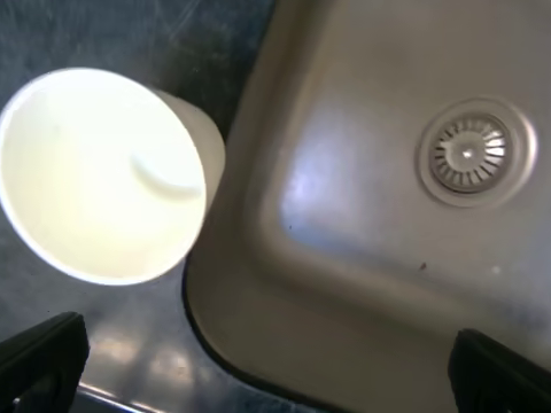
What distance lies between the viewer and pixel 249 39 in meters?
0.200

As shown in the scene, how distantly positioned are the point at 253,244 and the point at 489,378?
0.162 meters

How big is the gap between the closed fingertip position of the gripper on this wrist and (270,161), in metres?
0.133

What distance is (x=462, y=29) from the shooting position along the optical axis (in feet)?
0.651

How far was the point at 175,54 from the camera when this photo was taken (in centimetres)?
20.4

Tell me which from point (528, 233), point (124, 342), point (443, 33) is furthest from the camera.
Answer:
point (124, 342)

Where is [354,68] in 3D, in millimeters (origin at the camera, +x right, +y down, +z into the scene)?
(43, -75, 205)

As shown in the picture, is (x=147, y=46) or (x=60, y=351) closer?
(x=60, y=351)

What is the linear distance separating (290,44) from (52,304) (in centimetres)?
22.5

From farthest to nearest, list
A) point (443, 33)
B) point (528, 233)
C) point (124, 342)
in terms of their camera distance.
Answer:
point (124, 342) → point (528, 233) → point (443, 33)

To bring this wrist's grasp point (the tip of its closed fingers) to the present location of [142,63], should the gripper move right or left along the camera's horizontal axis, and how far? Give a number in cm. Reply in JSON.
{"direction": "left", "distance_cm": 7.1}

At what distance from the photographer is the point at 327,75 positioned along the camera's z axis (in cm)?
20.7

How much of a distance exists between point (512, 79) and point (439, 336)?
6.19 inches

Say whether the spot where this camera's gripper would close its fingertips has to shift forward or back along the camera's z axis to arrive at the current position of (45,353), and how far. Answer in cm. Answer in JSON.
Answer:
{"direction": "back", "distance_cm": 2.1}

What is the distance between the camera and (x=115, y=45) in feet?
0.668

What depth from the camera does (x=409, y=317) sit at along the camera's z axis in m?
0.239

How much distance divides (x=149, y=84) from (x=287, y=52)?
0.078 metres

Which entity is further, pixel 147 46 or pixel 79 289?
pixel 79 289

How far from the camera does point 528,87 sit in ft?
0.670

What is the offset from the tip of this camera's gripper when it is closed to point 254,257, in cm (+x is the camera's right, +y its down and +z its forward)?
(-1.2, 0.0, 13.4)

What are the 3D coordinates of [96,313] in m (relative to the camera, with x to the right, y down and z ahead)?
(-0.120, 0.072, 0.248)

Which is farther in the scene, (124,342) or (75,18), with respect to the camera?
(124,342)

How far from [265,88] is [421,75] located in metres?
0.085

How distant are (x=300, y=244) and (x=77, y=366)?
6.10 inches

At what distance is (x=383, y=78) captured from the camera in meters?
0.206

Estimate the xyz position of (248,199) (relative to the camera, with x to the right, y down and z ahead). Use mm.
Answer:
(-16, -4, 224)

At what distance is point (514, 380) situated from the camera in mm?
73
